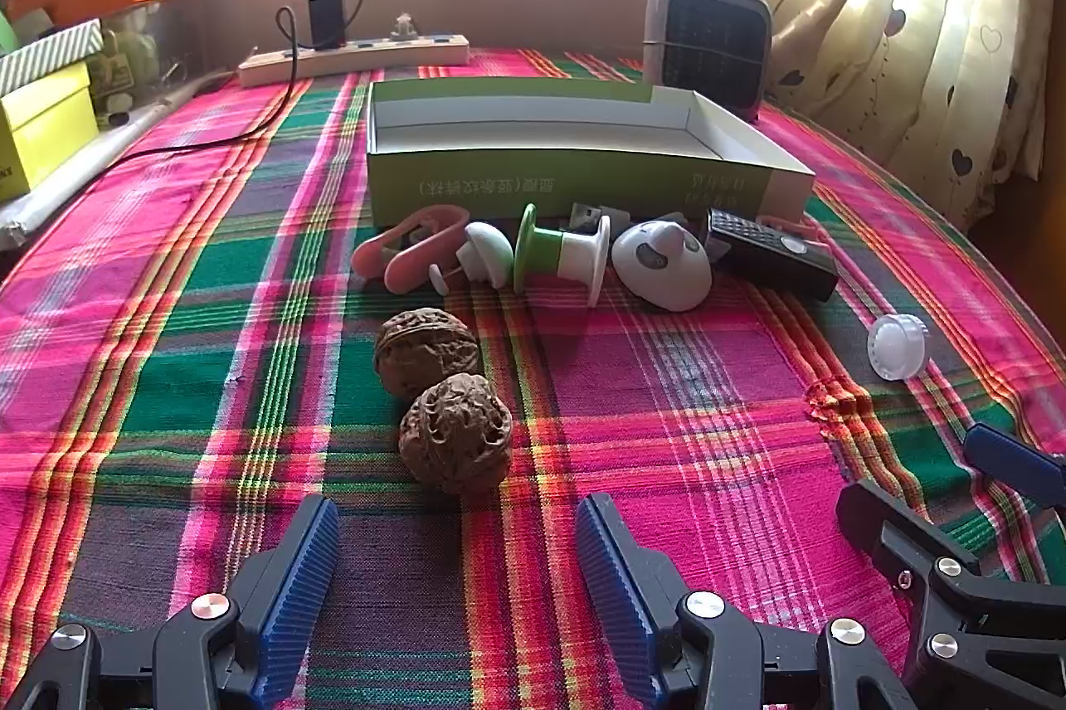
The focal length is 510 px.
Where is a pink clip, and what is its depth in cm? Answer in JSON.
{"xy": [399, 255], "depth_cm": 17.9}
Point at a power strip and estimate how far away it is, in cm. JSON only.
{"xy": [270, 68], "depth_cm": 45.6}
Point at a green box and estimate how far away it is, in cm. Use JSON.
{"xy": [519, 158], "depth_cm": 20.1}
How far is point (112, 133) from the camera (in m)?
0.41
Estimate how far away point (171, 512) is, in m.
0.12
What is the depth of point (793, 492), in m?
0.13
